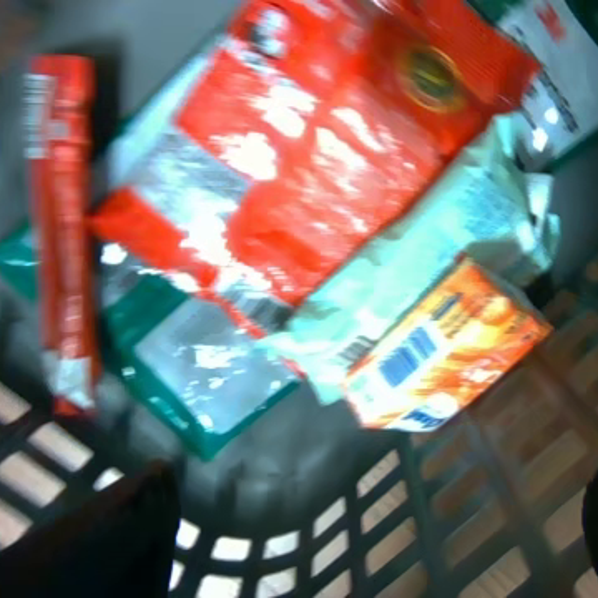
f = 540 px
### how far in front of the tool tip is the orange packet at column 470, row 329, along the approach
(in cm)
Approx. 11.0 cm.

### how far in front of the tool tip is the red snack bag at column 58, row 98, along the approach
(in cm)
Approx. 15.4 cm.

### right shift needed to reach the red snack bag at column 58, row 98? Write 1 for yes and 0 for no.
0

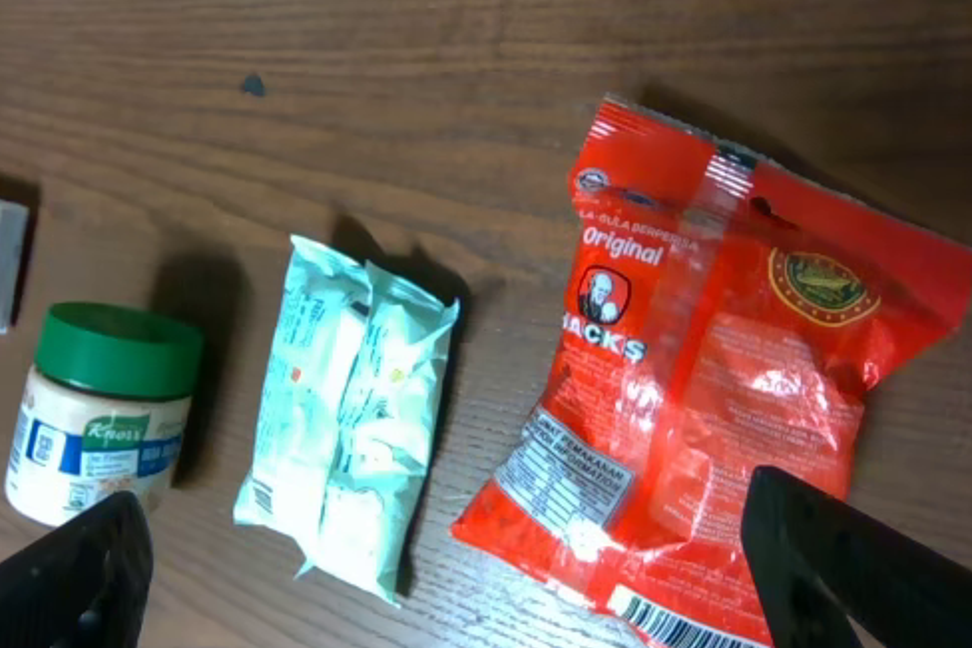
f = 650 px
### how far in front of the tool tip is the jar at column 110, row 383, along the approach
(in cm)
Approx. 14.5 cm.

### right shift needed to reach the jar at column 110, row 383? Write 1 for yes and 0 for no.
0

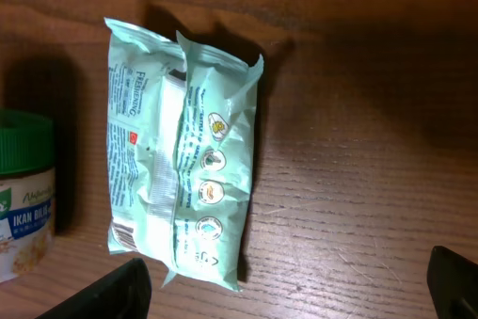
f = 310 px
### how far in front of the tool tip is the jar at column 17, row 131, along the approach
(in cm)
Approx. 6.8 cm.

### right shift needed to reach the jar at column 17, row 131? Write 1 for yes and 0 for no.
0

